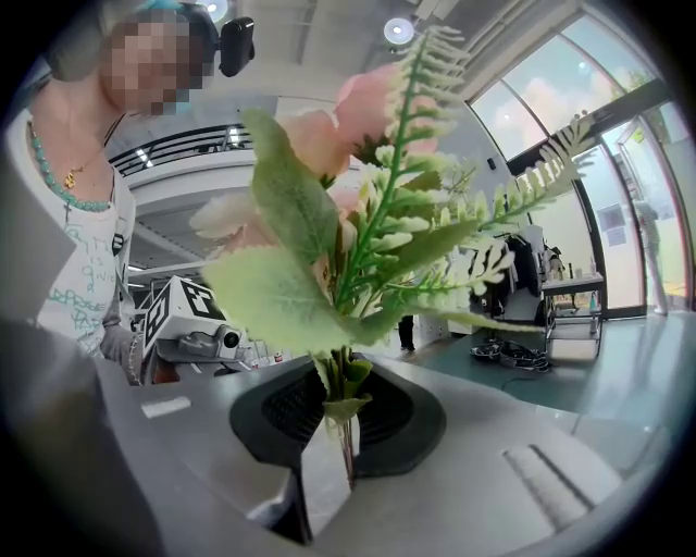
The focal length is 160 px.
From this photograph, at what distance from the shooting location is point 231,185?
1532 millimetres

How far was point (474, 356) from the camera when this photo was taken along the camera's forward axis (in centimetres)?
158.0

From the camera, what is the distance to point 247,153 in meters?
1.535

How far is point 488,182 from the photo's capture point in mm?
2064

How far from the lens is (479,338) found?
6.436ft

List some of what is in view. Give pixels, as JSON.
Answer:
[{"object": "thin green stems", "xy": [346, 386]}]

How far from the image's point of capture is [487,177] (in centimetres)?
205.9

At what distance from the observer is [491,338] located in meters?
1.789
